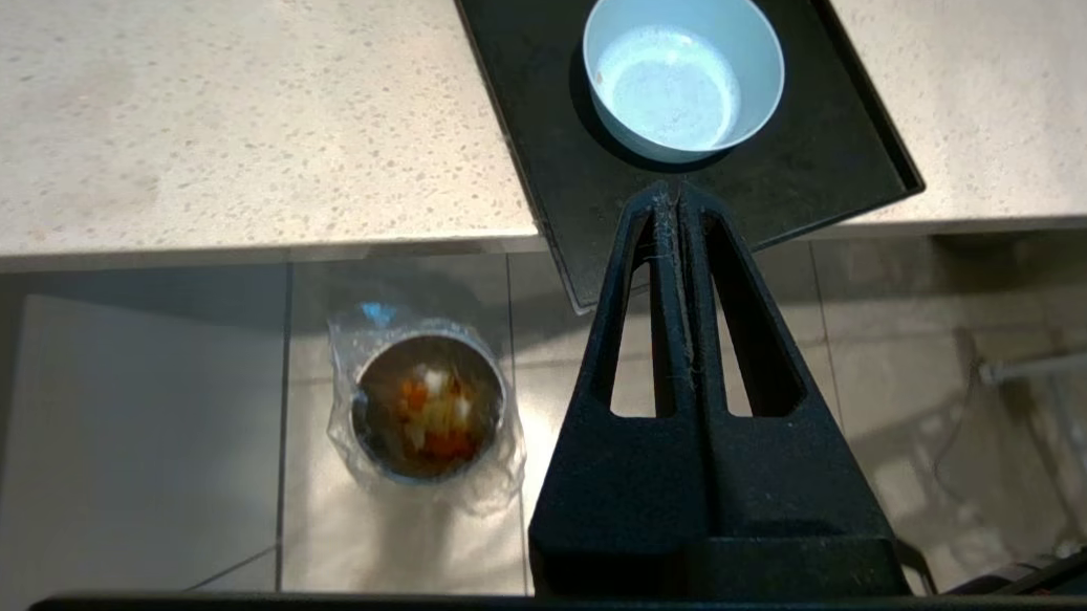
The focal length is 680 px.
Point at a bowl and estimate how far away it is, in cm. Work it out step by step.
Location: (681, 48)
Edges: (592, 91), (774, 30)
Size in the image = √((774 - 592)² + (91 - 30)²) = 192 px
Physical size ≈ 11.7 cm
Depth = focal length × physical size / size in the image = 680 × 11.7 / 192 = 41.4 cm
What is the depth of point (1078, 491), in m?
1.316
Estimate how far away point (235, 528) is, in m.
0.791
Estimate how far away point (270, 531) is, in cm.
91.4
